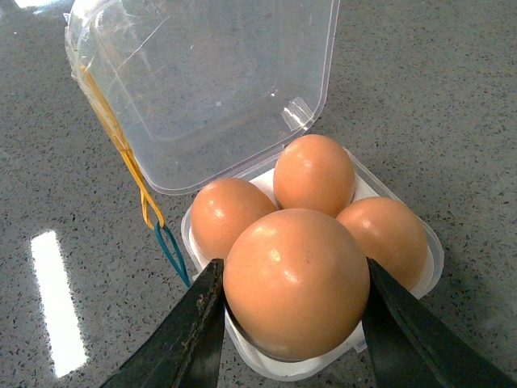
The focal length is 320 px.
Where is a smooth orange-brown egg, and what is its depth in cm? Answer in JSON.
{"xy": [296, 275], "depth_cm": 7.5}
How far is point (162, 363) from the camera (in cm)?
6.0
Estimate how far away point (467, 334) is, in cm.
15.1
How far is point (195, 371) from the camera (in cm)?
6.7
